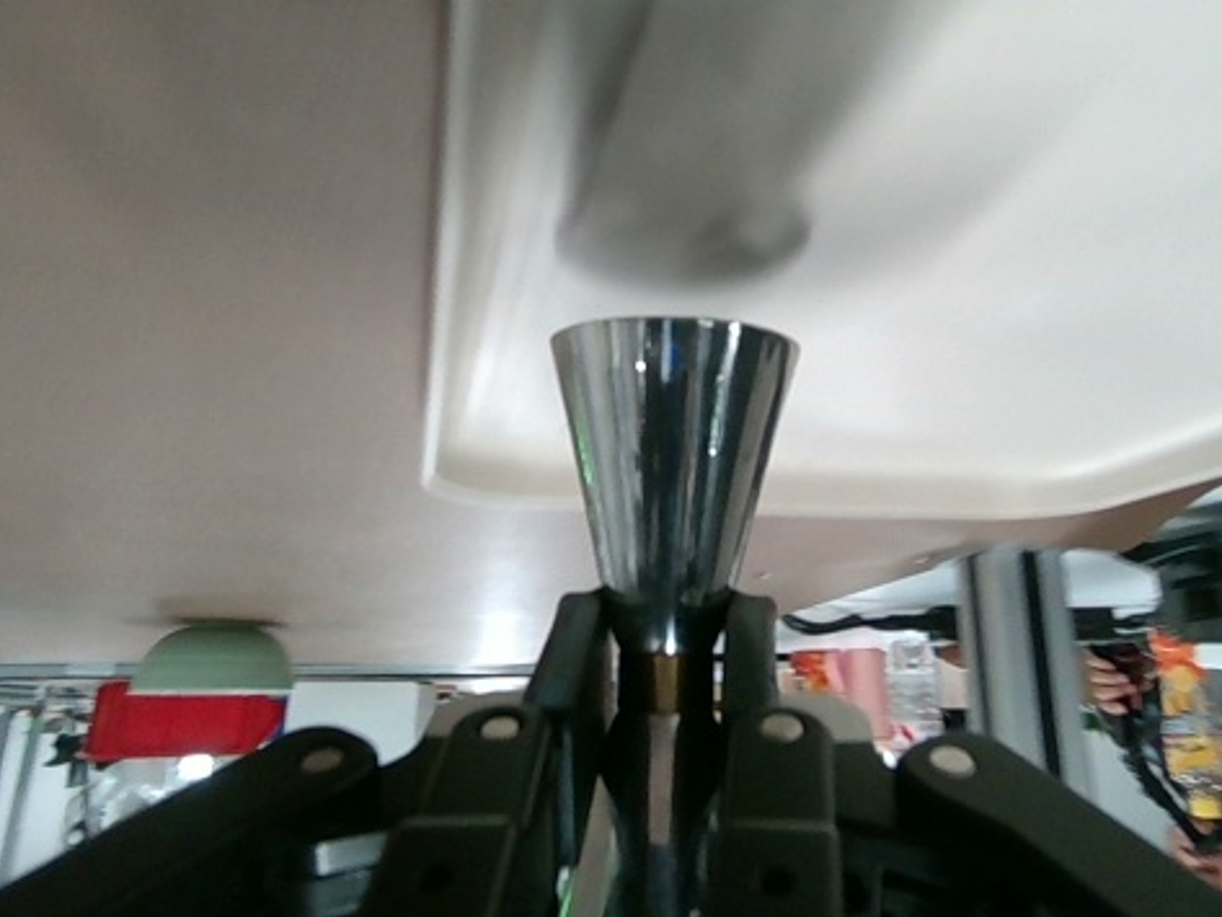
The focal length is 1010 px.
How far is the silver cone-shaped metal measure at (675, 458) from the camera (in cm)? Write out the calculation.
Real span ≈ 4.7 cm
Edge pixels: (675, 319), (675, 652)
Span in pixels = 652 - 319 = 333 px
Depth = focal length * real span / span in pixels = 1010 * 4.7 / 333 = 14.3 cm
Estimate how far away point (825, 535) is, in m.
0.459
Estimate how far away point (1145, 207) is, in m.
0.156
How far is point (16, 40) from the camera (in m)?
0.116
